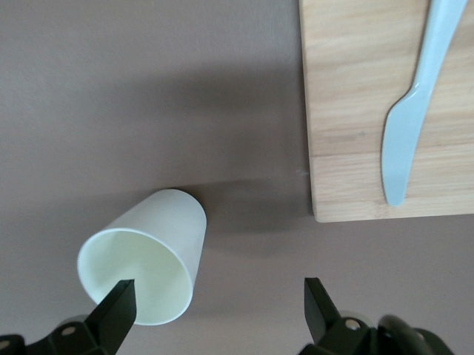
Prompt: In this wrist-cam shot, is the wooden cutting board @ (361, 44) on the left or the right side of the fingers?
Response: Right

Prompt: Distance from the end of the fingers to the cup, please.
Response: 8.8cm

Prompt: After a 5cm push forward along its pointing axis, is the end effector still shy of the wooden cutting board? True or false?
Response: False

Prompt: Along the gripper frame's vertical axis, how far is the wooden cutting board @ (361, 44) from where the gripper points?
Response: 14.1cm up

